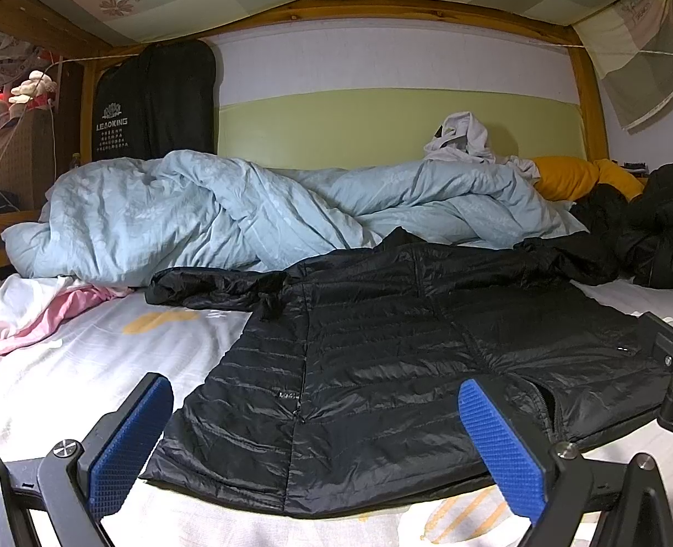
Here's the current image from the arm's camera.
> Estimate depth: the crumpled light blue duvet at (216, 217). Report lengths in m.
0.728 meters
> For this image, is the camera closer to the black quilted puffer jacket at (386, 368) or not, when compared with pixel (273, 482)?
Nope
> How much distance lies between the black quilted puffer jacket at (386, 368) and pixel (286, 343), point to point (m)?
0.149 meters
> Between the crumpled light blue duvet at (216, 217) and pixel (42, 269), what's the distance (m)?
0.419 meters
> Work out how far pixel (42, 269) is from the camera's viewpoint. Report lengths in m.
0.502 meters
